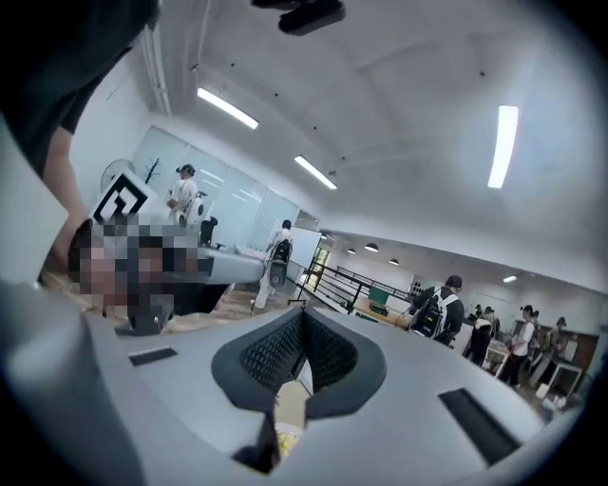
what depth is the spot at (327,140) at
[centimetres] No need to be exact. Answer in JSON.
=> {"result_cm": 297}
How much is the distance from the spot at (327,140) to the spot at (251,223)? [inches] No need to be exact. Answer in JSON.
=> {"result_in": 111}
